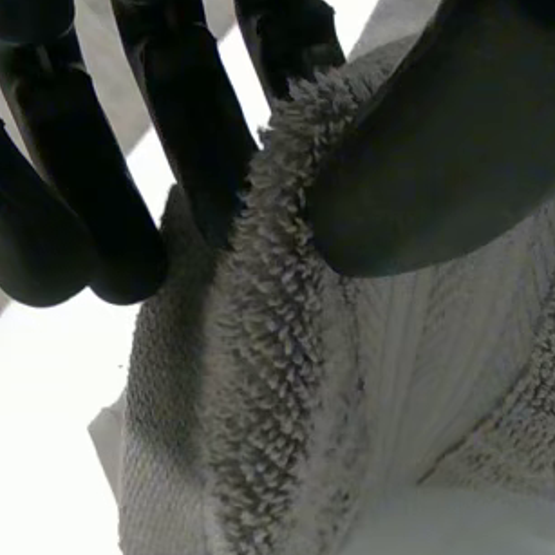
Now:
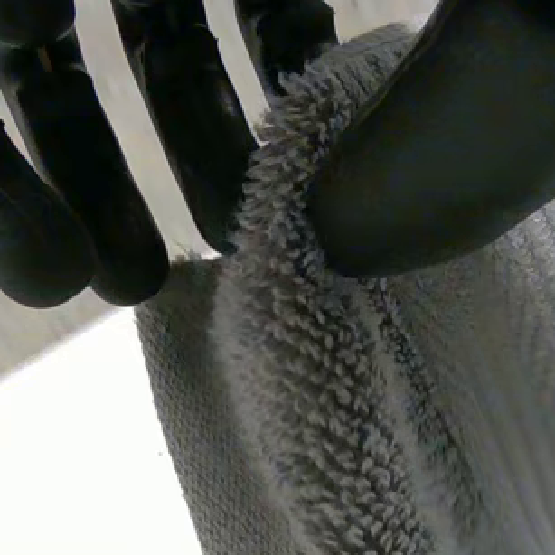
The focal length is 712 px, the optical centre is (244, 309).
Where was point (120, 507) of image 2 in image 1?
[78, 529]
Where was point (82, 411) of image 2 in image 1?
[4, 437]
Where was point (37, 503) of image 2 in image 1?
out of view
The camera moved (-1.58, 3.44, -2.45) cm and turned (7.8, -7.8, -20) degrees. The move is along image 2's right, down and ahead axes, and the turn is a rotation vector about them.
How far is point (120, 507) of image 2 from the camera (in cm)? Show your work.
Same point in image 1: (78, 529)
Lens distortion: small
With the camera's turn undone = (78, 529) rotated by (-7.8, 7.8, 20) degrees = (88, 574)
Parallax in y = 574 - 507 = 67 px
Pixels from centre = 574 - 309 = 265 px
Depth = (focal length * move down - pixels from centre * move ahead) / parallax = (712 * 3.44 - 265 * (-2.45)) / 67 = (2449.28 - (-649.25)) / 67 = 3098.53 / 67 = 46.2 cm
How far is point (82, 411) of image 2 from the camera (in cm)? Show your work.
Same point in image 1: (4, 437)
Lens distortion: small
With the camera's turn undone = (4, 437) rotated by (-7.8, 7.8, 20) degrees = (56, 458)
Parallax in y = 458 - 411 = 47 px
Pixels from centre = 458 - 309 = 149 px
Depth = (focal length * move down - pixels from centre * move ahead) / parallax = (712 * 3.44 - 149 * (-2.45)) / 47 = (2449.28 - (-365.05)) / 47 = 2814.33 / 47 = 59.9 cm
